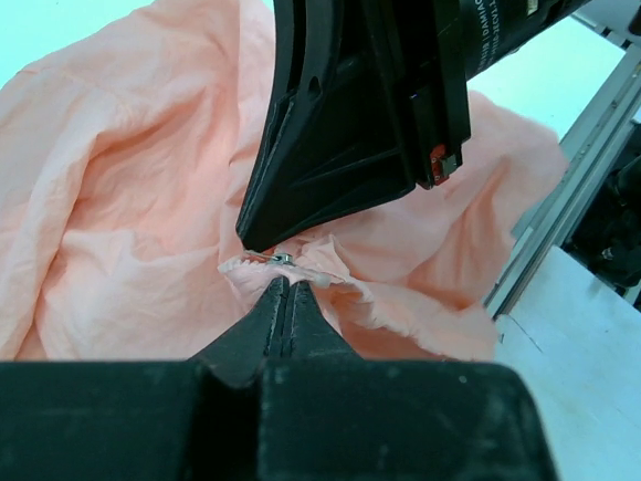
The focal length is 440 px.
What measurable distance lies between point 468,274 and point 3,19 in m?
0.494

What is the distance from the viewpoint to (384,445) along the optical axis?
31mm

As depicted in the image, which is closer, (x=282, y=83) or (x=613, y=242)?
(x=282, y=83)

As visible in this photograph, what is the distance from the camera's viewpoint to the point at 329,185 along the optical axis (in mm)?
186

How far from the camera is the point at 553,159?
27.7cm

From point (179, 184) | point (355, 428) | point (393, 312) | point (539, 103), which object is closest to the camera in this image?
point (355, 428)

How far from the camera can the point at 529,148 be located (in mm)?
275

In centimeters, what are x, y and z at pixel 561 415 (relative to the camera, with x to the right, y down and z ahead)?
(18.8, 13.6, 34.0)

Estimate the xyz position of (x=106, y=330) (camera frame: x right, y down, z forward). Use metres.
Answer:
(-0.130, 0.054, 0.259)

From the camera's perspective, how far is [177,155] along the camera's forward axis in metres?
0.359

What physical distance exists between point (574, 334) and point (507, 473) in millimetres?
400

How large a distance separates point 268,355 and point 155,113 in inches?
12.26

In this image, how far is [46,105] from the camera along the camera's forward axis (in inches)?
13.63

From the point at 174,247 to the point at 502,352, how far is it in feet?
0.882

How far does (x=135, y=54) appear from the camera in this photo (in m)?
0.361

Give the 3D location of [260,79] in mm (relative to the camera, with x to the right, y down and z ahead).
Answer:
(-52, -139, 372)

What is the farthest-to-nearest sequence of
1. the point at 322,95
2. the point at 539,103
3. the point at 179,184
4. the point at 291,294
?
the point at 539,103
the point at 179,184
the point at 322,95
the point at 291,294

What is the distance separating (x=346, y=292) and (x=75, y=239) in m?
0.212

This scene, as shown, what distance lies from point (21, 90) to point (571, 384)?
1.685 feet

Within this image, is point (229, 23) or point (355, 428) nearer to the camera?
point (355, 428)

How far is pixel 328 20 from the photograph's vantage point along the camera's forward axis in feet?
0.446

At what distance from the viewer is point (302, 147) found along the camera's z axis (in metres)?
0.168

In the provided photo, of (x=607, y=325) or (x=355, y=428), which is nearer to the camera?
(x=355, y=428)
